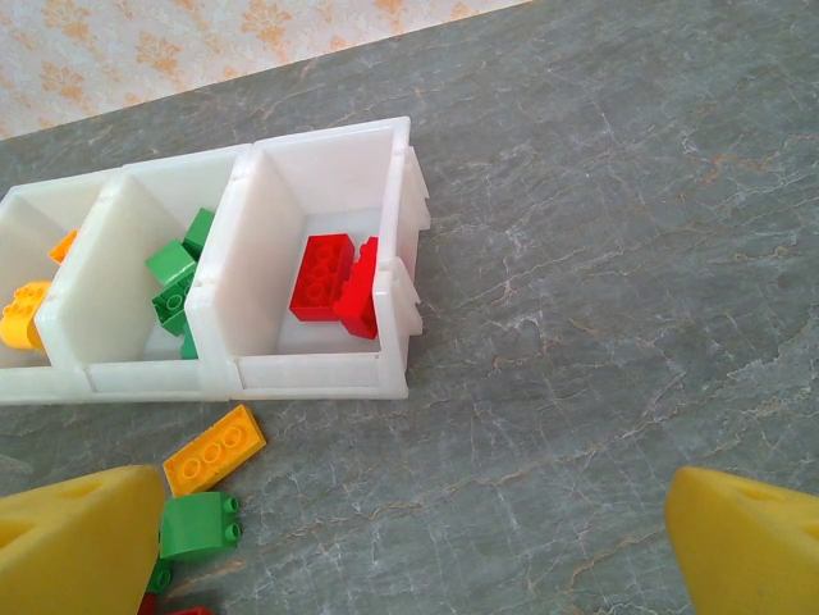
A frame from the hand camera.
Query: Before the grasp: does the green brick at 172,263 fit within a 10 mm grip aperture?
A: Yes
B: No
Result: B
Query: Range to the green lego at 200,528?
A: 286 mm
B: 432 mm
C: 189 mm
Result: A
Query: how long is the thing, the orange lego at 234,438
A: 116 mm
B: 67 mm
C: 200 mm
Result: B
Query: Which is further into the scene, the green brick at 172,263 or the orange lego at 234,438?
A: the green brick
B: the orange lego
Result: A
